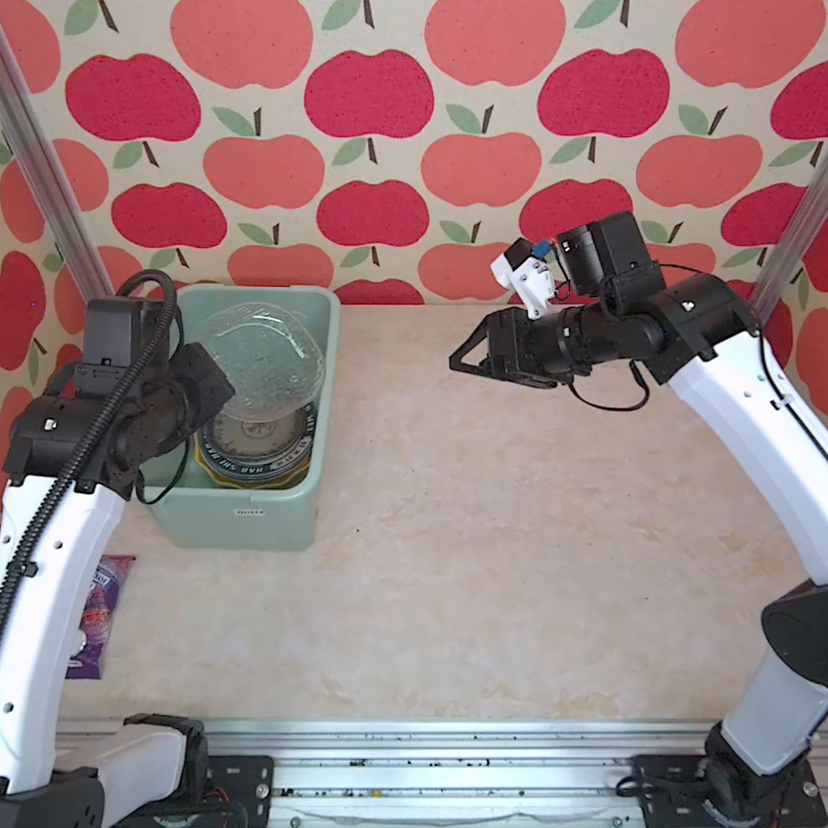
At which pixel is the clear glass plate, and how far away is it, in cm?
(389, 413), 109.5 cm
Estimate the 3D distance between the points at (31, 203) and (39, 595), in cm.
82.4
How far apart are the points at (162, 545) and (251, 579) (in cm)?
13.7
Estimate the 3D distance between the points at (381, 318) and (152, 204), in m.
0.429
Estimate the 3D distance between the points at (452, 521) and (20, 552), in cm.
64.6
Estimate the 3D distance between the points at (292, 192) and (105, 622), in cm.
67.8
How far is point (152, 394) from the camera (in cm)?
55.1
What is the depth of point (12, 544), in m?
0.427
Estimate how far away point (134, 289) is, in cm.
59.6
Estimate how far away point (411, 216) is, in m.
1.130
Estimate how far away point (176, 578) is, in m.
0.917
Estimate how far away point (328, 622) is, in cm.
89.0
